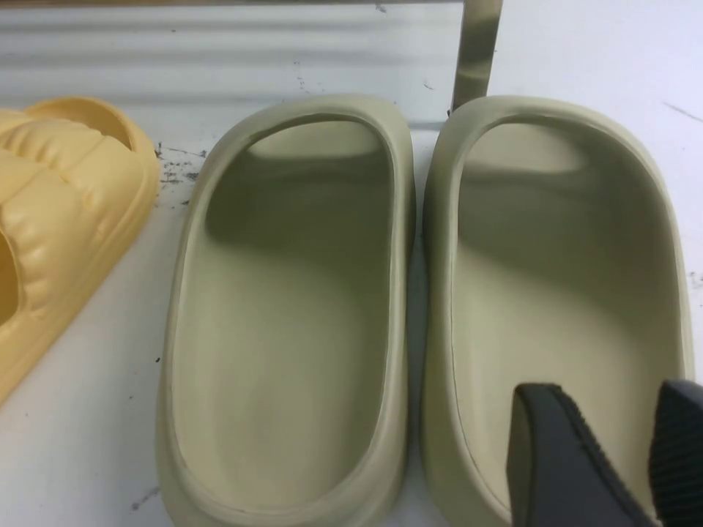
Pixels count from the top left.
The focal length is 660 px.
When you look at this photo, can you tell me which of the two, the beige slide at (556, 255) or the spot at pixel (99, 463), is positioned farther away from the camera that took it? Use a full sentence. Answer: Comparing the beige slide at (556, 255) with the spot at pixel (99, 463), the object at greater depth is the beige slide at (556, 255).
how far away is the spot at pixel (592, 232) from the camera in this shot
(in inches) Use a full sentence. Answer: The z-distance from the camera to the spot at pixel (592, 232) is 12.8 inches.
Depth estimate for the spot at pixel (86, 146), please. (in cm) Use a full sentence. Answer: In camera coordinates, the spot at pixel (86, 146) has a depth of 31.3 centimetres.
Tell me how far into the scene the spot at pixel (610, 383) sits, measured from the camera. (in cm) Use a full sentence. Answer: The distance from the camera to the spot at pixel (610, 383) is 28.0 centimetres.
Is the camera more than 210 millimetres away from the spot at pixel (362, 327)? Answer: yes
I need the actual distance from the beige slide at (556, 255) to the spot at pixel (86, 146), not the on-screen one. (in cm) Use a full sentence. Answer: From the beige slide at (556, 255) to the spot at pixel (86, 146) it is 23.0 centimetres.
